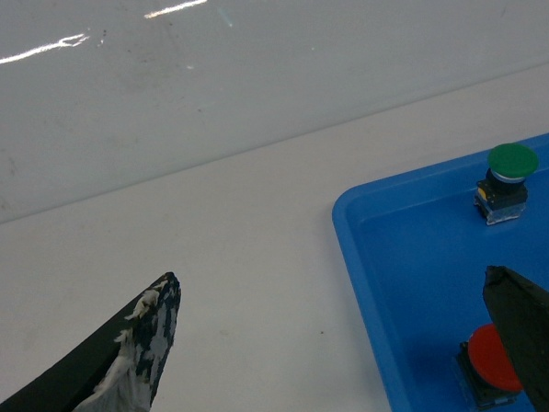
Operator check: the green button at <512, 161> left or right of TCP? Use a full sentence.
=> In the photo, the green button at <512, 161> is found to the right of the gripper.
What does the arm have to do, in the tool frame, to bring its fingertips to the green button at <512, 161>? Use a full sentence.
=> In the gripper frame, the offset from the fingertips to the green button at <512, 161> is 16.9 centimeters right, 5.8 centimeters down and 20.8 centimeters forward.
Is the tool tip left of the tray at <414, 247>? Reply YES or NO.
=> YES.
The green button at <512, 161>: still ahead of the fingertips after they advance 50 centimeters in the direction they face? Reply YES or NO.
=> NO.
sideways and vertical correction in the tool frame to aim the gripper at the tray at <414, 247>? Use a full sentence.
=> To line the gripper up with the tray at <414, 247> in its own frame, it should move 10.1 centimeters right and 15.0 centimeters down.
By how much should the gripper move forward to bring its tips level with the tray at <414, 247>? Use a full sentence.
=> Moving straight along its axis, the tool tip reaches the level of the tray at <414, 247> after 21.0 centimeters.
